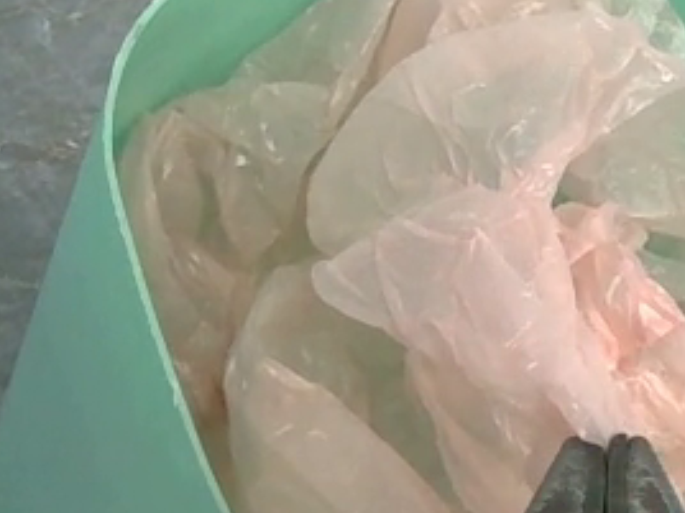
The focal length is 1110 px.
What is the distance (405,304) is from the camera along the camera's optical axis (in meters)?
0.197

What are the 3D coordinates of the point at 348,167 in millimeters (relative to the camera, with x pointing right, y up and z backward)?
(2, 18, -228)

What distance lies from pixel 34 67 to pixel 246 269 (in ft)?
0.873

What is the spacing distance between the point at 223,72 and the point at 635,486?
0.559 feet

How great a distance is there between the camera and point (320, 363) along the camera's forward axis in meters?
0.223

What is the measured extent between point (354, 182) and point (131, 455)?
0.232ft

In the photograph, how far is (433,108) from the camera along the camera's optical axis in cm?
22.2

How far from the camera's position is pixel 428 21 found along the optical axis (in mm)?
246

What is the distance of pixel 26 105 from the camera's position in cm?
48.4

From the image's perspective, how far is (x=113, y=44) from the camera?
0.510 metres

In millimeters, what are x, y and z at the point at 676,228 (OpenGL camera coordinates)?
(75, 7, -242)

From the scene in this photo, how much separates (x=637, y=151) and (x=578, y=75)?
0.081ft

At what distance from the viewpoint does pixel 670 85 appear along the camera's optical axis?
0.768ft

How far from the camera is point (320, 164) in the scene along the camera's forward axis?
0.232 meters

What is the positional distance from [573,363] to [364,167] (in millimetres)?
65

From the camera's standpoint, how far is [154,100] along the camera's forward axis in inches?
10.03

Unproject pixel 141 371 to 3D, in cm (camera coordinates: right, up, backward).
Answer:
(-3.6, -2.2, -22.0)
